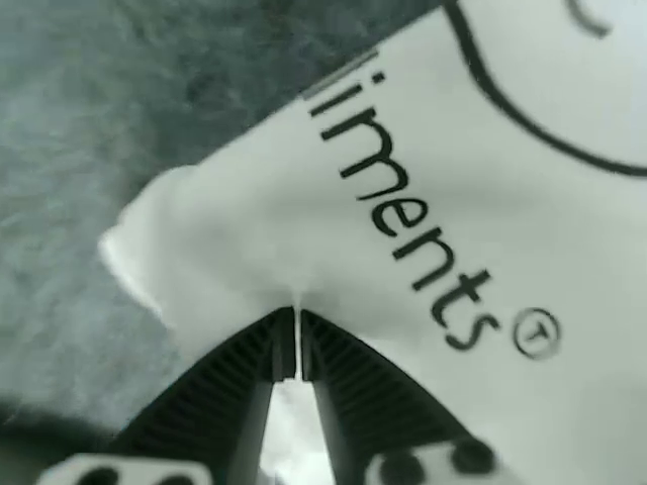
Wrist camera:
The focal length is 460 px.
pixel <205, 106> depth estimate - 113 millimetres
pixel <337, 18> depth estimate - 106 millimetres
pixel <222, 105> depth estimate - 113 millimetres
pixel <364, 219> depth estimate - 128 millimetres
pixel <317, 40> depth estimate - 108 millimetres
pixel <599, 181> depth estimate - 117 millimetres
